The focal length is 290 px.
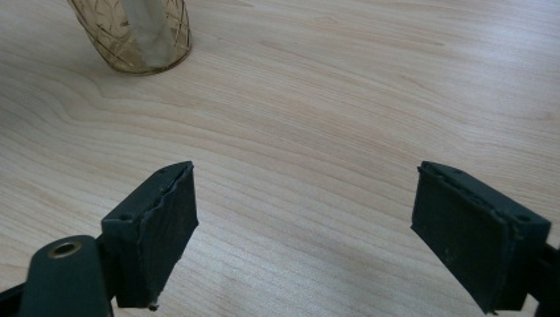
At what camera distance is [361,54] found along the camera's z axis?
228 millimetres

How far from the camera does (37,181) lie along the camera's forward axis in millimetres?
159

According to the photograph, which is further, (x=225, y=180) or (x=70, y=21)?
(x=70, y=21)

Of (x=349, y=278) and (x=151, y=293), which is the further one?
(x=349, y=278)

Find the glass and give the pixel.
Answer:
(135, 33)

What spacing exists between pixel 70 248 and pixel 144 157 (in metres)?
0.113

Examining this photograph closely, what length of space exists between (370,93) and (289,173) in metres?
0.089

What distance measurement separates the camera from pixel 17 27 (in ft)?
0.842

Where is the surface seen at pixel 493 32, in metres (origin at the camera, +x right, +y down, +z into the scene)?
(0.186, -0.110, 0.247)

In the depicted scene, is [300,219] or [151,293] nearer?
[151,293]

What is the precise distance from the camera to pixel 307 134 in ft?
0.587

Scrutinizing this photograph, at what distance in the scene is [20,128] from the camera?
0.601ft

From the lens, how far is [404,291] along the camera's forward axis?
12.4 centimetres

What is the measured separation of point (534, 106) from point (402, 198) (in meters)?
0.128

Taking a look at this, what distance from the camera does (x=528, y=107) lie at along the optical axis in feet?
0.626

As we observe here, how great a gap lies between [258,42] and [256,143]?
0.356 feet

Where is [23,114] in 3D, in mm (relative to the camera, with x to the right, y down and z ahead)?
(-172, -30, 191)

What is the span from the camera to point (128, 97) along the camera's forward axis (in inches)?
7.90
